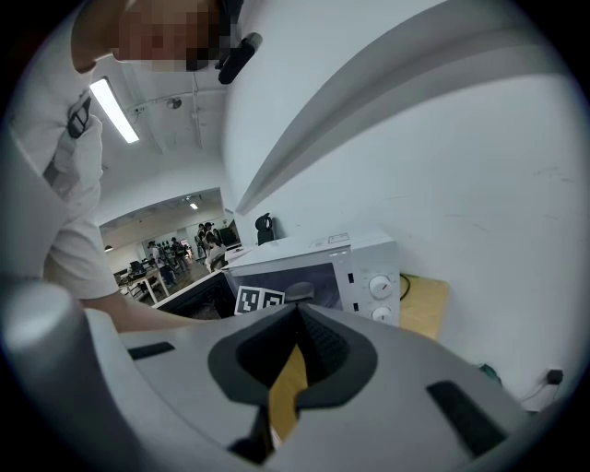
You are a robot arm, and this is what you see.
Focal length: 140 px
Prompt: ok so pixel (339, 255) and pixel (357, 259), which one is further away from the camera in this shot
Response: pixel (339, 255)

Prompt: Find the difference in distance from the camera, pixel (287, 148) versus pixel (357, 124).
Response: approximately 0.349 m

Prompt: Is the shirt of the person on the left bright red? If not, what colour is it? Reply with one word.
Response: White

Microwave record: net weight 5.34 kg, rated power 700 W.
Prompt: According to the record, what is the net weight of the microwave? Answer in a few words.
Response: 5.34 kg

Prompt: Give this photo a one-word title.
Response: Microwave

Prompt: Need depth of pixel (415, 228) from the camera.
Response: approximately 0.408 m

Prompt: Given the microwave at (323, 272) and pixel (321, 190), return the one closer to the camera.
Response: the microwave at (323, 272)

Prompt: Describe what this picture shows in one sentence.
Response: A fisheye view past a grey and black gripper shows a white microwave against a white wall, with a person in a white shirt on the left and other people in the room behind.

